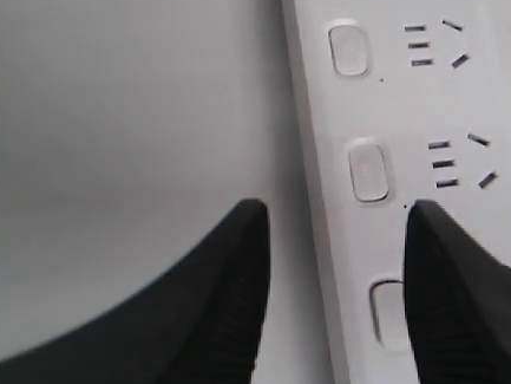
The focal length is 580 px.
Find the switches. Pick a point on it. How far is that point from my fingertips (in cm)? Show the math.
Where the fingertips would meet: pixel (337, 273), depth ~ 12.0 cm
Switches: pixel (369, 173), depth ~ 18.1 cm
Ahead = object depth - fingertip depth = 18.1 - 12.0 = 6.1 cm
Right of the fingertips ~ 1.1 cm
Down from the fingertips ~ -1.4 cm
Total distance = sqrt(ahead**2 + right**2 + down**2) = sqrt(6.1**2 + 1.1**2 + (-1.4)**2) = 6.4 cm
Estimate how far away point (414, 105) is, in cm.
19.1
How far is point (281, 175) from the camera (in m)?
0.205
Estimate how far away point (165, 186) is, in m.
0.196
